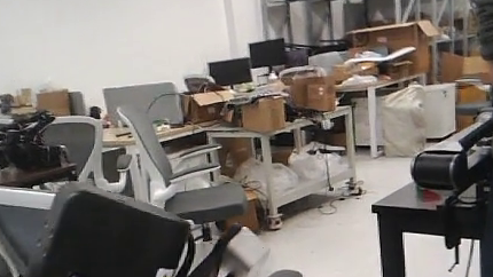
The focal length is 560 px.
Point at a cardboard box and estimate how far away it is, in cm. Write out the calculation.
Location: (264, 116)
Edges: (242, 116), (284, 113)
Size in the image = √((284 − 242)² + (116 − 113)²) = 42 px
Real size ≈ 28.1 cm
Depth = focal length × real size / size in the image = 560 × 28.1 / 42 = 374.7 cm
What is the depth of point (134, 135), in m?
2.879
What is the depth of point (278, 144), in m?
4.176
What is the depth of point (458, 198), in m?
1.352
